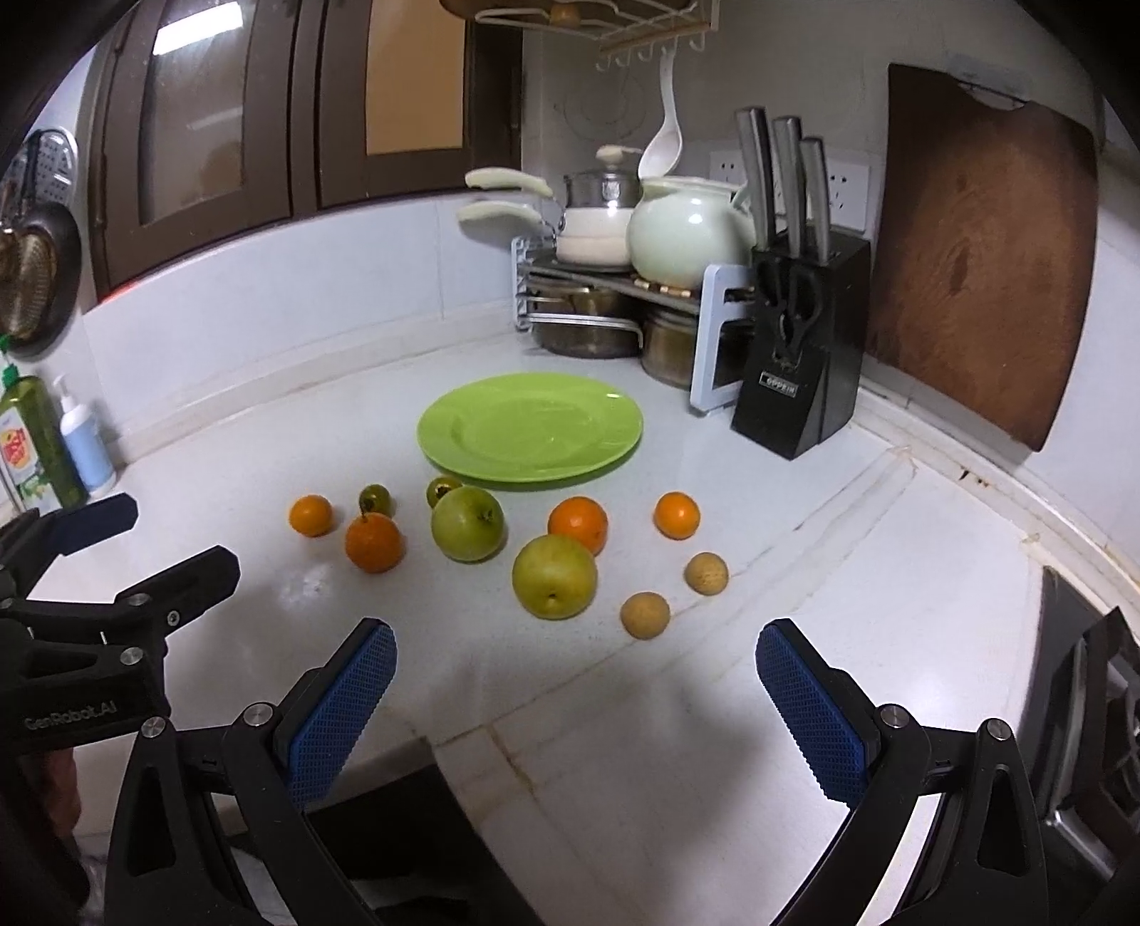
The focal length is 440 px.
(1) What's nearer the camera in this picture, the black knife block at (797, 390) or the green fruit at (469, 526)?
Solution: the green fruit
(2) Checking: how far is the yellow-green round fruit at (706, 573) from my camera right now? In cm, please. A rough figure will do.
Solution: about 26 cm
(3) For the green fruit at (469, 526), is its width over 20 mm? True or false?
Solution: true
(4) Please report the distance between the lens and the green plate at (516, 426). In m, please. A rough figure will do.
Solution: about 0.44 m
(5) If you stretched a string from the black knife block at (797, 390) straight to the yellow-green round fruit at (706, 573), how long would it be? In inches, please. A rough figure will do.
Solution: about 9 in
